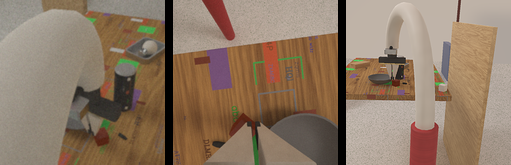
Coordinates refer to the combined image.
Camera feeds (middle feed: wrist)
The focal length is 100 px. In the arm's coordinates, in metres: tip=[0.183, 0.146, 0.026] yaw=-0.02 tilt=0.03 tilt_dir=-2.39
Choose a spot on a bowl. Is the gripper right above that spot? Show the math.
Bowl: at (315, 138)
Going straight down, the gripper lands at: (252, 116)
Gap right in the picture ≈ 0.107 m
Gap up in the picture ≈ -0.035 m
Picture right, in the arm's axes = (cos(yaw), sin(yaw)) = (cos(-0.02), sin(-0.02)) = (1.000, -0.020)
Picture up, in the arm's axes = (-sin(yaw), cos(yaw)) = (0.020, 1.000)
Move = gap right × picture right + gap up × picture up = 0.107 × (1.000, -0.020) + (-0.035) × (0.020, 1.000) = (0.106, -0.037) m
Target = tip + move = (0.183, 0.146) + (0.106, -0.037) = (0.289, 0.109) m
Distance to move = √(0.106² + (-0.037)²) = 0.112 m
Lined up (within 0.02 m)? 0.112 ≥ 0.02, so no
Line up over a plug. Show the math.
Plug: at (218, 144)
Going straight down, the gripper lands at: (252, 116)
Gap right in the picture ≈ -0.058 m
Gap up in the picture ≈ -0.044 m
Picture right, in the arm's axes = (cos(yaw), sin(yaw)) = (cos(-0.02), sin(-0.02)) = (1.000, -0.020)
Picture up, in the arm's axes = (-sin(yaw), cos(yaw)) = (0.020, 1.000)
Move = gap right × picture right + gap up × picture up = -0.058 × (1.000, -0.020) + (-0.044) × (0.020, 1.000) = (-0.059, -0.043) m
Target = tip + move = (0.183, 0.146) + (-0.059, -0.043) = (0.124, 0.103) m
Distance to move = √((-0.059)² + (-0.043)²) = 0.073 m
Lined up before the move (within 0.02 m)? 0.073 ≥ 0.02, so no
